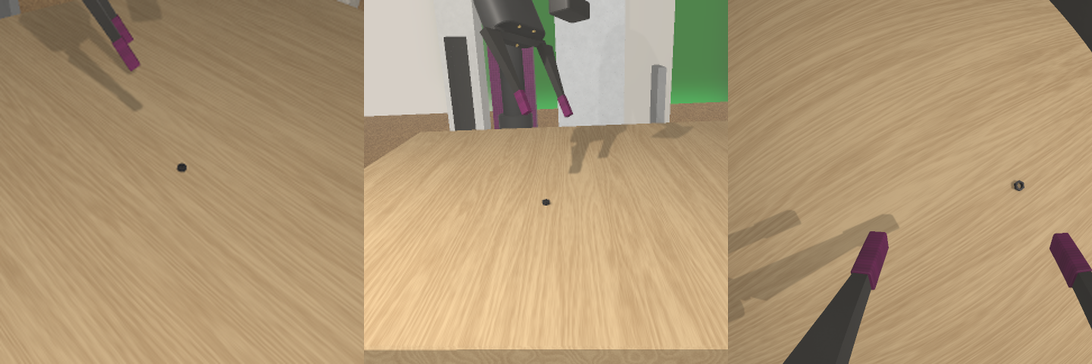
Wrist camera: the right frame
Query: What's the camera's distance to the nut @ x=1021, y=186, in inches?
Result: approximately 9.2 inches
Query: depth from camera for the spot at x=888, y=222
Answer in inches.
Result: approximately 8.8 inches
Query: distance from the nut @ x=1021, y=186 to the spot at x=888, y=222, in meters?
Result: approximately 0.139 meters
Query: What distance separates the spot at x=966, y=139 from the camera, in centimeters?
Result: approximately 23.9 centimeters
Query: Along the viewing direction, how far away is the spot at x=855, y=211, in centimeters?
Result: approximately 22.4 centimeters
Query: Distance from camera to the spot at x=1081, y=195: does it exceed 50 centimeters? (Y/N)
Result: N
